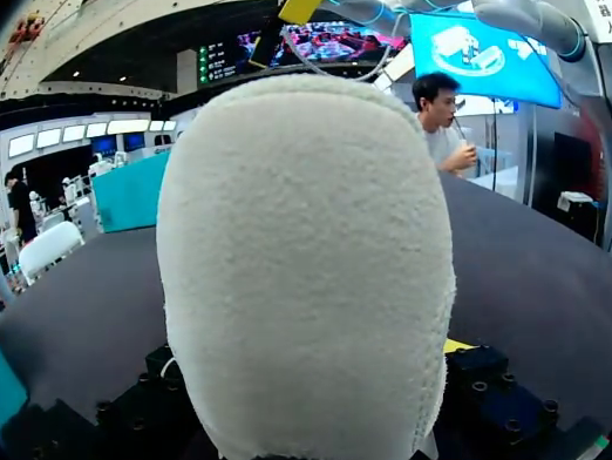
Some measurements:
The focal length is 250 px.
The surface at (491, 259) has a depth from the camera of 0.198 m.
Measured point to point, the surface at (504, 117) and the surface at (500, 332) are 3.277 m apart.
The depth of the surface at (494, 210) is 0.334 m.
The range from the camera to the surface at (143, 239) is 0.373 m.
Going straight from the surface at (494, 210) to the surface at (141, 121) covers 7.343 m.
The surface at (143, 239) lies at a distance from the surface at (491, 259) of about 0.508 m.
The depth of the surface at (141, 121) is 5.107 m.
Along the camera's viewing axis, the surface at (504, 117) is 2.039 m out.
